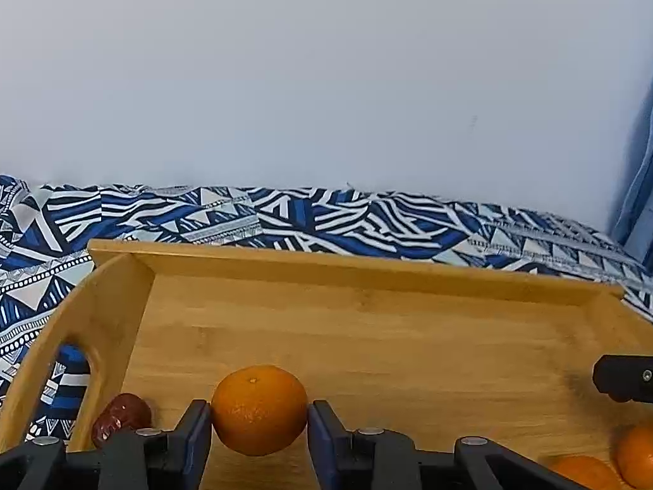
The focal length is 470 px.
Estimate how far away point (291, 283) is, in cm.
27.8
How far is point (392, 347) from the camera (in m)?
0.246
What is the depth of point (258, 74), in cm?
38.4
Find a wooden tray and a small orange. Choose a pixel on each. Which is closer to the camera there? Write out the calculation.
Wooden tray: pixel (439, 355), depth ≈ 24.3 cm
Small orange: pixel (259, 404), depth ≈ 14.8 cm
Comparison: 14.8 < 24.3
Closer to the camera: small orange
